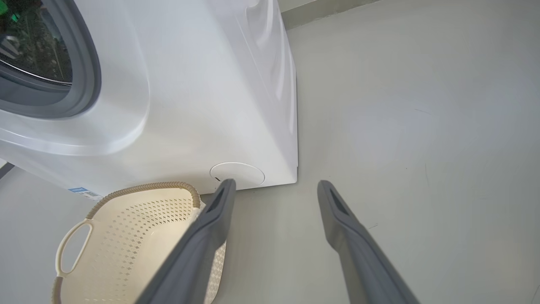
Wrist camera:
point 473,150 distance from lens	13.7 inches
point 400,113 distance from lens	17.2 inches
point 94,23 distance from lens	7.6 inches
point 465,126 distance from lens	14.7 inches
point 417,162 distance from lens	14.6 inches
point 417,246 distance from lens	11.9 inches
